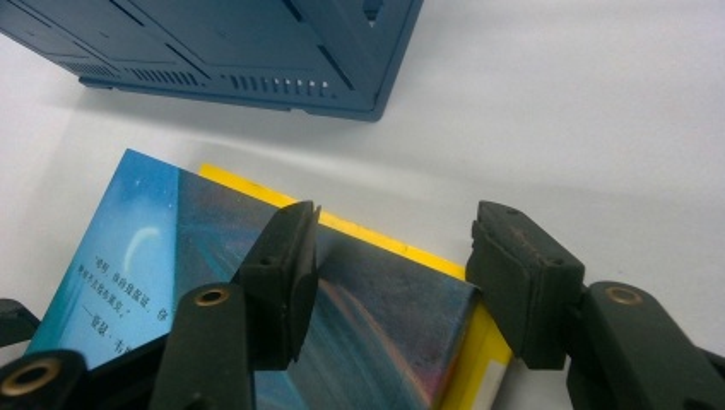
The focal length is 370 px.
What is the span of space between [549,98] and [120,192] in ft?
0.576

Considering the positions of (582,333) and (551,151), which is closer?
(582,333)

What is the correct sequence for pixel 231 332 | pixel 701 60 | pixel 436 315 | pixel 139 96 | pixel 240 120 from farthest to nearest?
pixel 139 96 → pixel 240 120 → pixel 701 60 → pixel 436 315 → pixel 231 332

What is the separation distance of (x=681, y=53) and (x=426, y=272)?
0.110 meters

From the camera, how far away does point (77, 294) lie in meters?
0.153

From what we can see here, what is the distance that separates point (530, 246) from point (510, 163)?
0.063 metres

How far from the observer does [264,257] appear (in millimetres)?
69

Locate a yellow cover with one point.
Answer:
(402, 248)

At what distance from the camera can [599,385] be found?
0.061 meters

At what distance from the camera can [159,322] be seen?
4.89 inches

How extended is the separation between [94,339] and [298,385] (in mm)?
91

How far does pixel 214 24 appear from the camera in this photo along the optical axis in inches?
5.04

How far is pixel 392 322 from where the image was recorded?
0.096 metres

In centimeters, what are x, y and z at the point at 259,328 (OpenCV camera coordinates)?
(-1.9, 2.3, 6.8)

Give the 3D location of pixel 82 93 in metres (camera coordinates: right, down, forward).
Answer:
(-0.207, -0.084, 0.274)

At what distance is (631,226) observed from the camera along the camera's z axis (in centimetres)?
11.0

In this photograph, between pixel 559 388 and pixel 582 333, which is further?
pixel 559 388

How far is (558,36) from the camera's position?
13.6cm
